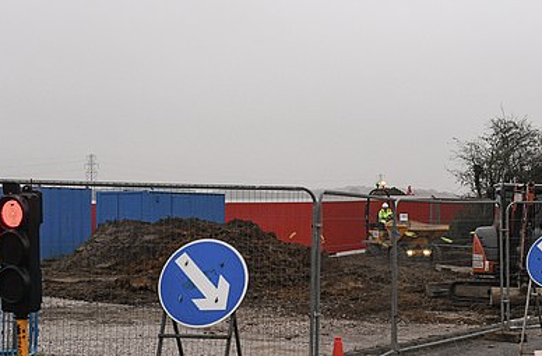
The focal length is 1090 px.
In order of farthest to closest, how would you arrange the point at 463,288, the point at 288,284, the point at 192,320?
1. the point at 463,288
2. the point at 288,284
3. the point at 192,320

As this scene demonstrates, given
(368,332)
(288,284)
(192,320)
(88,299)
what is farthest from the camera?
(368,332)

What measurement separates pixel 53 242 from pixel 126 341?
5.39m

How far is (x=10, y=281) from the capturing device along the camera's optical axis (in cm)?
844

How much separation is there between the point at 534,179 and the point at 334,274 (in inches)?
1232

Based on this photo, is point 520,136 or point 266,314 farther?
point 520,136

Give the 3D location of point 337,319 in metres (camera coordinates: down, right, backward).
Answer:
(2.48, 1.17, -18.98)

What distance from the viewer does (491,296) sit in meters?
20.1

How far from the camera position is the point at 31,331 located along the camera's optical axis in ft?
36.9

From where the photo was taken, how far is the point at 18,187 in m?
8.85

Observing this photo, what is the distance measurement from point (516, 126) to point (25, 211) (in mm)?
46045

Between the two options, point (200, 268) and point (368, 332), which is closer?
point (200, 268)

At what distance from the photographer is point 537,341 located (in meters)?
16.1

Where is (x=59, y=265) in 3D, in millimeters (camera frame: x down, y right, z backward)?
(1001, -2403, -12382)

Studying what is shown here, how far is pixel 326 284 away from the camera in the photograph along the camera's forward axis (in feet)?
66.3

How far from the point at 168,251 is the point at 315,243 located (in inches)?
71.7

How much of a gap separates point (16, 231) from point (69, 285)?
355 centimetres

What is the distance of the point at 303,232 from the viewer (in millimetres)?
20795

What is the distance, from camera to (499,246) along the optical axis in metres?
17.1

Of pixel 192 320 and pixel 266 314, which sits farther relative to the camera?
pixel 266 314

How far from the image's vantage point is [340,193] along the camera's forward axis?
12022 millimetres

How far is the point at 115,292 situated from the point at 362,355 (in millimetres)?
3697

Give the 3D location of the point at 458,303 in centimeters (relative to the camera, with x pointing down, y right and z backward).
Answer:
(249, 372, -2133)
